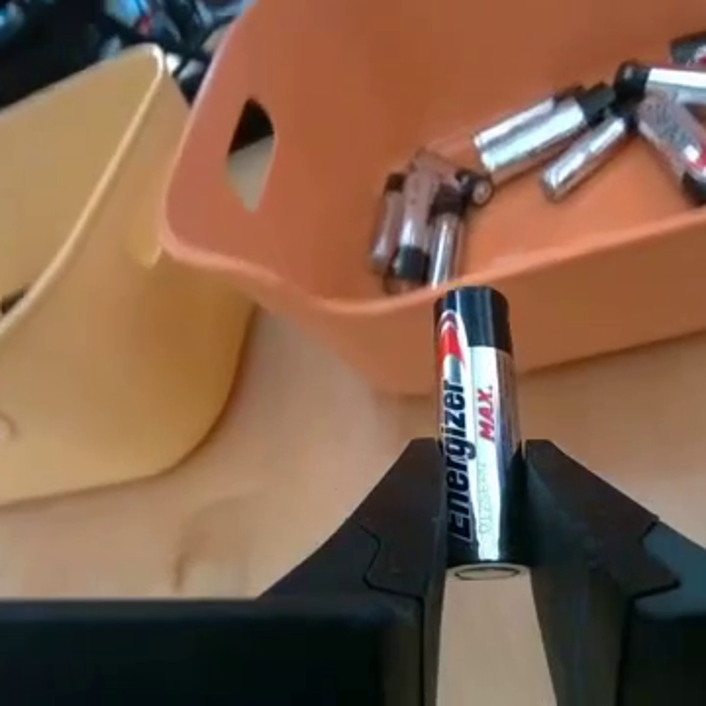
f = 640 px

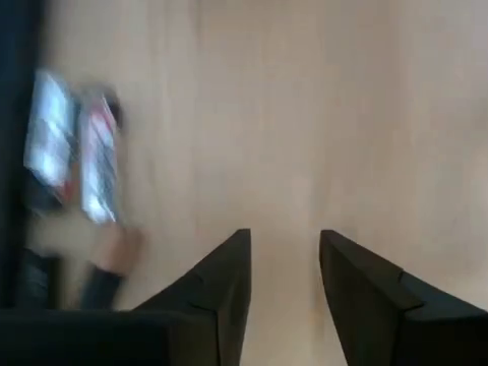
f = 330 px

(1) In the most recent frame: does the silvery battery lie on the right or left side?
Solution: left
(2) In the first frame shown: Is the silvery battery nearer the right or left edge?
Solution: right
